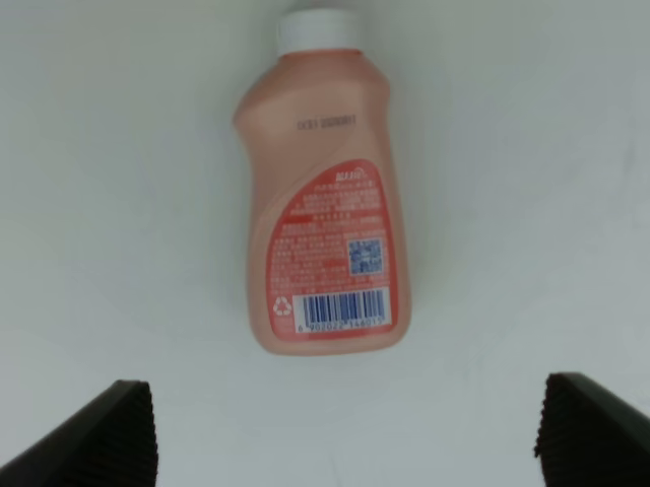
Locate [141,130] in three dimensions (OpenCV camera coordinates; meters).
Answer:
(-0.066, -0.041, 0.217)

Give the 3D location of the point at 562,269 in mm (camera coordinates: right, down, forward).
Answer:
(83, 8, 222)

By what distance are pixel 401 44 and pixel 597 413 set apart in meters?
0.15

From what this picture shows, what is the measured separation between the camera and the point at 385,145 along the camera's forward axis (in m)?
0.20

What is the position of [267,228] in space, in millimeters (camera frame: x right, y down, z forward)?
(-20, -6, 194)

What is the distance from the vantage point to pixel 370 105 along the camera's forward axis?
0.19 meters

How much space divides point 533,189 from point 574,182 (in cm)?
1.4

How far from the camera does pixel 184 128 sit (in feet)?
0.71

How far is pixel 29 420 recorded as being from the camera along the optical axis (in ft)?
0.75

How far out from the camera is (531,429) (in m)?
0.23

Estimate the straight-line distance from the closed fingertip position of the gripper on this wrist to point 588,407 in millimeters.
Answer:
45

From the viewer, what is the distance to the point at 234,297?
22.3 cm

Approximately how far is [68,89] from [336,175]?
102mm

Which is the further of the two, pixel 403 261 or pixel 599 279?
pixel 599 279

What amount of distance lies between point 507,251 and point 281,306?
3.36 inches

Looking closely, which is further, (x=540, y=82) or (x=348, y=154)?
(x=540, y=82)

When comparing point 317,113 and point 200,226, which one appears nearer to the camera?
point 317,113

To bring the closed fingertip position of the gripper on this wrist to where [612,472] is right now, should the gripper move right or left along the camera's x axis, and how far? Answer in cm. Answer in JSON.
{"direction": "right", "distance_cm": 4.0}

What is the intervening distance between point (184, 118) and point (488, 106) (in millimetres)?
106

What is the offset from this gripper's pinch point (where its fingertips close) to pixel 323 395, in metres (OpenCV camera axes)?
(-0.006, 0.024, 0.104)

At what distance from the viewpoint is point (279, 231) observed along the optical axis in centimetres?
19.2

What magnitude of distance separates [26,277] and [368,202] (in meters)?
0.13

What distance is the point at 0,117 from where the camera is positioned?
0.22 m

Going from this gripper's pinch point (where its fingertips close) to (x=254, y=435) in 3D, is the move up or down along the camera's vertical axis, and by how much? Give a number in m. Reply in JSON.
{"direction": "down", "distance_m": 0.039}

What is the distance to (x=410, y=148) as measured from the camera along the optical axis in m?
0.22
